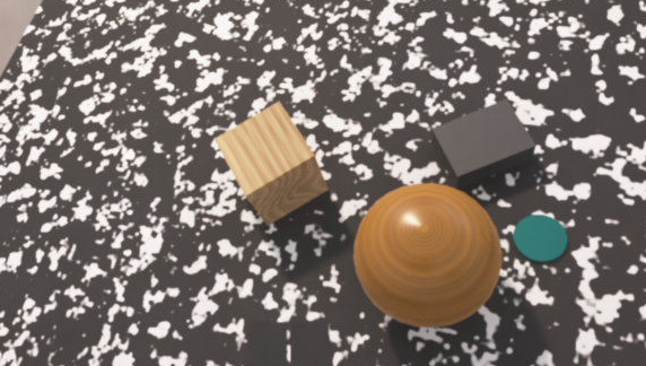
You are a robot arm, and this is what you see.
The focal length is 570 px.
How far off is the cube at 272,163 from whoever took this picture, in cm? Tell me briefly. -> Close to 29.4 cm.
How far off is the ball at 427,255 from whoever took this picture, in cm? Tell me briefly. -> Close to 23.4 cm.
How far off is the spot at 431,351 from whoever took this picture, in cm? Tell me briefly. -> Close to 27.9 cm.
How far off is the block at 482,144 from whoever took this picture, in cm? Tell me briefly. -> Close to 30.5 cm.
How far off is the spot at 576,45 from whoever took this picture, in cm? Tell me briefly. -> Close to 34.0 cm.
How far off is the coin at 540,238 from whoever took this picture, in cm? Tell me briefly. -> Close to 29.2 cm.
